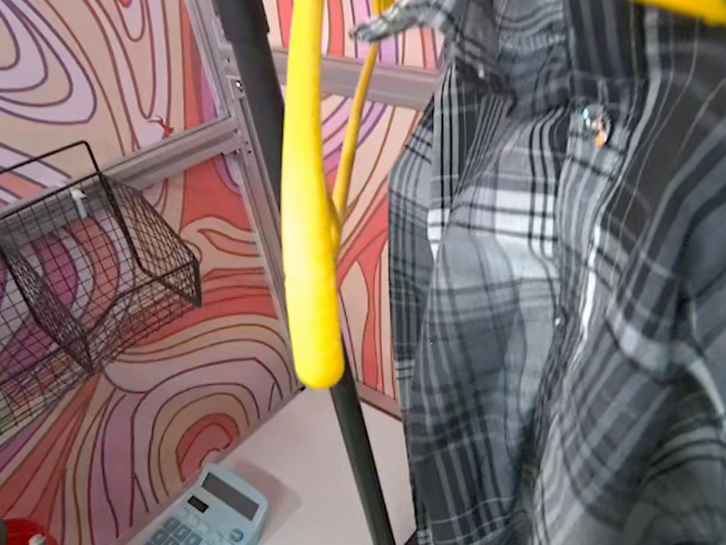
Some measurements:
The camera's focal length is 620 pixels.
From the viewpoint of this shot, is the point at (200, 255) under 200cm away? Yes.
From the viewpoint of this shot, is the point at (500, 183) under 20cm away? No.
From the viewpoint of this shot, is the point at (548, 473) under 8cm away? No.
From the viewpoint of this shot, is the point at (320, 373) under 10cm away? No.
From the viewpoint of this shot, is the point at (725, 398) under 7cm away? No.
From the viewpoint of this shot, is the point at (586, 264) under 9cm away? No.
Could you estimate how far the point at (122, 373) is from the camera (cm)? 84.8
